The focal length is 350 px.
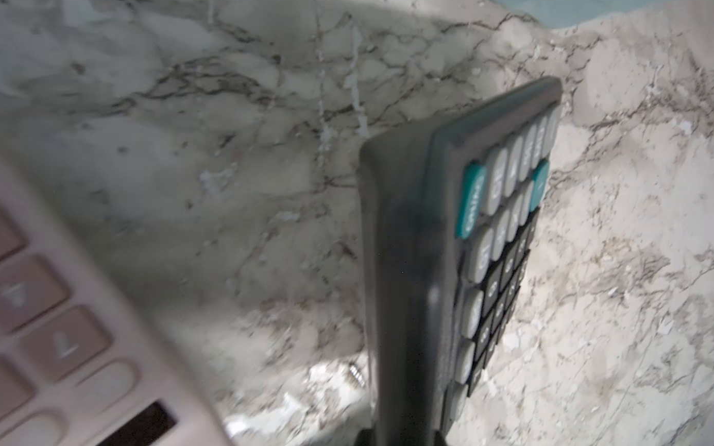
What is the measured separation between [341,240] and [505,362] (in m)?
0.13

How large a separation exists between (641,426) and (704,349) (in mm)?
112

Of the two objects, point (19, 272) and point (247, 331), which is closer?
point (19, 272)

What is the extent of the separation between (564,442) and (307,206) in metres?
0.24

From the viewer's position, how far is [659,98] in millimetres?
233

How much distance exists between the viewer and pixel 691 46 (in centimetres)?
24.2

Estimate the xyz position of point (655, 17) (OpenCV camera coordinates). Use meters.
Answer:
(0.202, -0.131, 0.223)

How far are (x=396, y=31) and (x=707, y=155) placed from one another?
30.0cm

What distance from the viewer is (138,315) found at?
118mm

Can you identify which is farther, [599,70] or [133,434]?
[599,70]

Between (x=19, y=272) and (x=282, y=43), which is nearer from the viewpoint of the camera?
(x=19, y=272)

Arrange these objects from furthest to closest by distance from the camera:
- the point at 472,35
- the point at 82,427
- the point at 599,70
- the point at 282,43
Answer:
1. the point at 599,70
2. the point at 472,35
3. the point at 282,43
4. the point at 82,427

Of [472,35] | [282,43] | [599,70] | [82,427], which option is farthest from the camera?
[599,70]

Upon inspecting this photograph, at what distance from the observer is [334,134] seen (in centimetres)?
15.1

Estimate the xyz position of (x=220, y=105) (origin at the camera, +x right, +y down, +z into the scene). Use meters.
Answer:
(-0.048, -0.039, 0.136)

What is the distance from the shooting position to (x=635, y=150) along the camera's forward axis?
0.747 ft

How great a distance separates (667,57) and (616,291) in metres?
0.16

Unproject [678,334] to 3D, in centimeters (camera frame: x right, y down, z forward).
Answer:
(28.9, 9.3, 27.5)

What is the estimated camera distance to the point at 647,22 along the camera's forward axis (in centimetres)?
22.0

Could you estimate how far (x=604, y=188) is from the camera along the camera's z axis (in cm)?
21.8

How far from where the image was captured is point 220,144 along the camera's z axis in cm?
13.6

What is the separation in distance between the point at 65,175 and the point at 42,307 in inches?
1.54

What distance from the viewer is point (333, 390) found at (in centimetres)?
16.0
